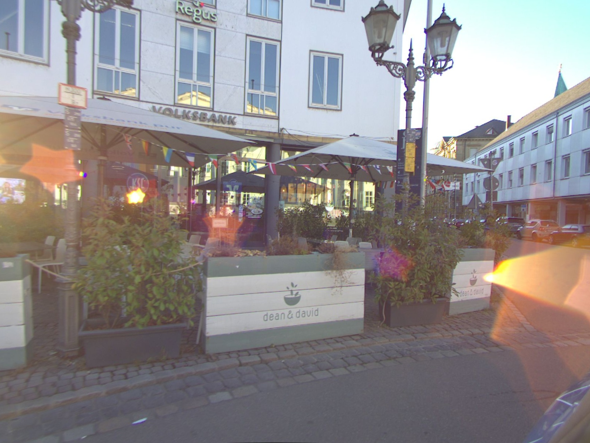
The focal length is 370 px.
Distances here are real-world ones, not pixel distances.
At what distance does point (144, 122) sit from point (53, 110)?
1.12 metres

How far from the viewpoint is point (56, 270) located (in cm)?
333

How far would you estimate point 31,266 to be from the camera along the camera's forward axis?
347cm

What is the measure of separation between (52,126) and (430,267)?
24.2 ft

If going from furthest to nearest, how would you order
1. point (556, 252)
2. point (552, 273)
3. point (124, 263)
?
point (556, 252) → point (552, 273) → point (124, 263)

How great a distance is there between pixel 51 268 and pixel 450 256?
456 centimetres

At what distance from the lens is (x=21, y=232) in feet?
22.6

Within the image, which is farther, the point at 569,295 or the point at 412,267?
the point at 569,295

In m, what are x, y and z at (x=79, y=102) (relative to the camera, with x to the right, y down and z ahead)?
(-2.15, -1.14, 3.51)

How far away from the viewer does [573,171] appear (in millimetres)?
34387

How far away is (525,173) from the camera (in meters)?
45.1

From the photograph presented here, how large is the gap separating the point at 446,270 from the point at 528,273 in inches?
275

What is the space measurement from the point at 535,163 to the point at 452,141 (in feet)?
132

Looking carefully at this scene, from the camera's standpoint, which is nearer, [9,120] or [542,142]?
[9,120]

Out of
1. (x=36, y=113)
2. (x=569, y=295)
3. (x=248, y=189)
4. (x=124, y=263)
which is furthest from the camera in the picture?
(x=248, y=189)

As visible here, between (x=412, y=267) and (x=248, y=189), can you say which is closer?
(x=412, y=267)

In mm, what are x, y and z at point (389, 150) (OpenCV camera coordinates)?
(1968, -1442, 7810)

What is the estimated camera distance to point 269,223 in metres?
13.1

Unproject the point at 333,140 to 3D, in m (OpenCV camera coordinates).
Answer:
(0.80, -1.61, 7.60)

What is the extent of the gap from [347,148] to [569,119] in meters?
38.5

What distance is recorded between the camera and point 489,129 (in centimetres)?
7538

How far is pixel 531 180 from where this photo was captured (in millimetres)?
42686

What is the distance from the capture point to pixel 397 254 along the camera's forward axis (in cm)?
486
